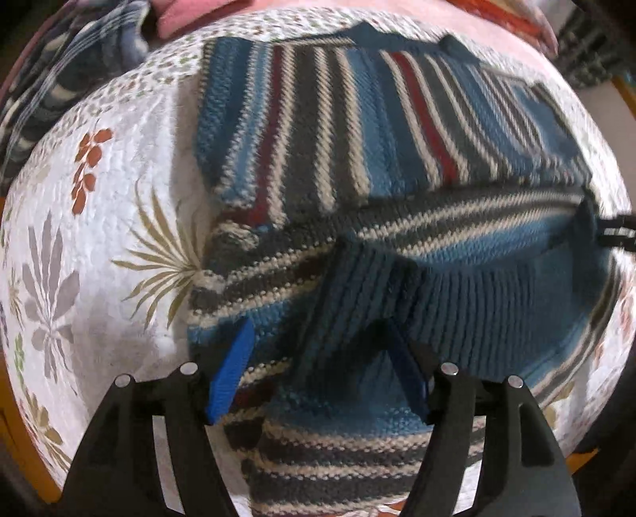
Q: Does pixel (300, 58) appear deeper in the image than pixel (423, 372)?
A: Yes.
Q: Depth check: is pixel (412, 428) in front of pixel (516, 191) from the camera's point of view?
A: Yes.
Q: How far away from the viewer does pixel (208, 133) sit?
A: 4.6 inches.
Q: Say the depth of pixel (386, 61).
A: 6.0 inches.
